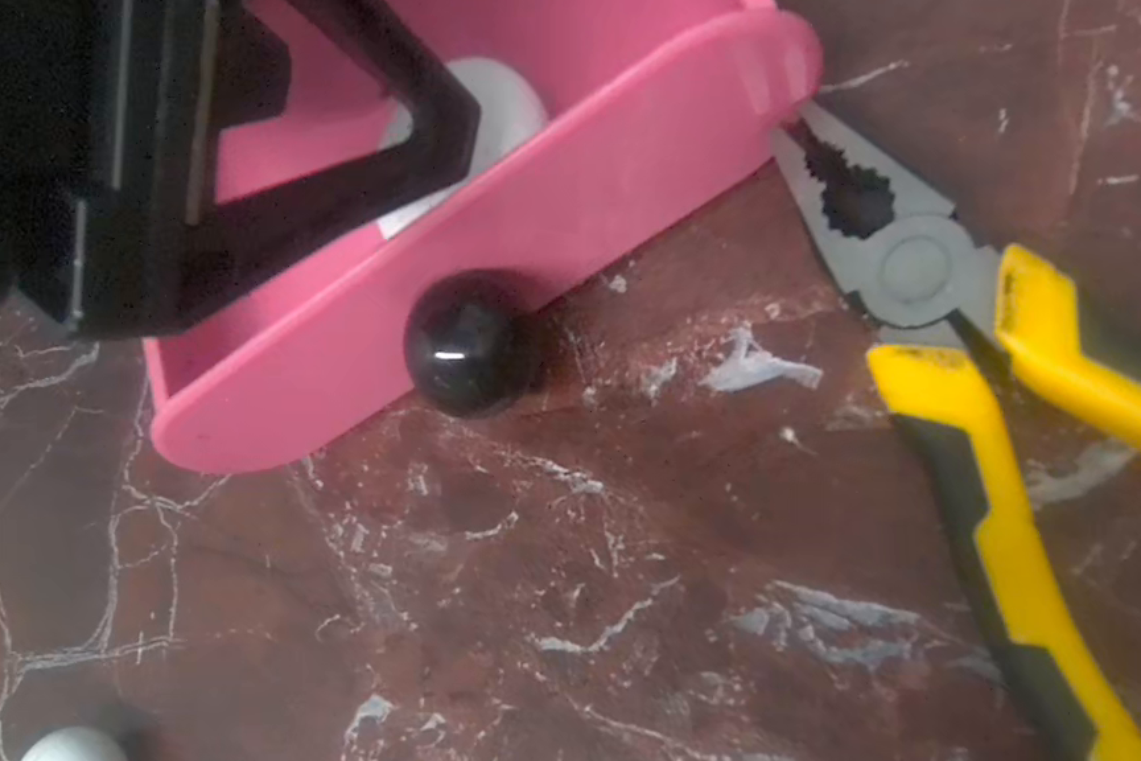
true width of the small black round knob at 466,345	2.7cm
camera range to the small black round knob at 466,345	19.2cm
